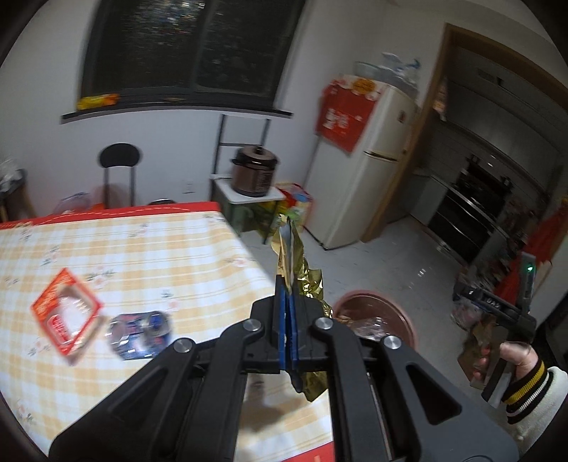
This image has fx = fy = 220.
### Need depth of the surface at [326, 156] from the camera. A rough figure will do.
The z-distance from the camera to the surface at [326, 156] is 1.6 m.

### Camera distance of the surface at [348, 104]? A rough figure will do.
By my estimate, the surface at [348, 104] is 1.3 m from the camera.

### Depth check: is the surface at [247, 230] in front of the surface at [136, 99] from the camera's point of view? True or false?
false

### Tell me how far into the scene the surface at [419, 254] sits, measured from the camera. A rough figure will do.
The surface at [419, 254] is at a depth of 2.2 m.

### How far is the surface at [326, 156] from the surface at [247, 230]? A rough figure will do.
The surface at [326, 156] and the surface at [247, 230] are 0.9 m apart.

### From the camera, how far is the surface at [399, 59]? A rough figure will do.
The surface at [399, 59] lies at roughly 1.0 m from the camera.

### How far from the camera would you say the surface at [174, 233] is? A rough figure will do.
The z-distance from the camera to the surface at [174, 233] is 0.5 m.

